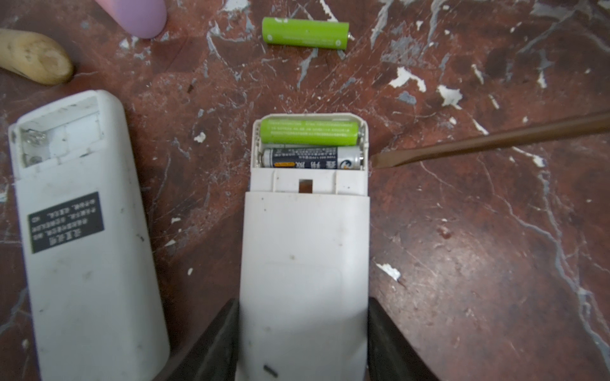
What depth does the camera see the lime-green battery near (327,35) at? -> 10.4 centimetres
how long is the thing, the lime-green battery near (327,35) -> 4.3 centimetres
